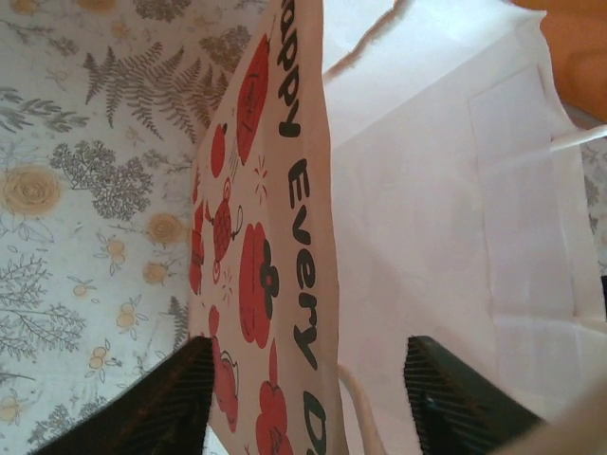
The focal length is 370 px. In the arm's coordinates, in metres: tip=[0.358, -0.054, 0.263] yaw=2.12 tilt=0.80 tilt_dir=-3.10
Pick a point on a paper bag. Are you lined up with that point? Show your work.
Paper bag: at (264, 269)
Spot straight below the gripper: (178, 323)
Offset right in the image ~ 0.007 m
Offset up in the image ~ 0.027 m
Image right, in the arm's axes = (cos(yaw), sin(yaw)) = (cos(2.12), sin(2.12)) = (-0.522, 0.853)
Image up, in the arm's axes = (-sin(yaw), cos(yaw)) = (-0.853, -0.522)
Move = offset right * image right + offset up * image up = 0.007 * (-0.522, 0.853) + 0.027 * (-0.853, -0.522) = (-0.027, -0.008) m
Target = tip + move = (0.358, -0.054) + (-0.027, -0.008) = (0.331, -0.062) m
Length of the move = sqrt((-0.027)**2 + (-0.008)**2) = 0.028 m
Lined up (within 0.02 m)? 0.028 >= 0.02, so no
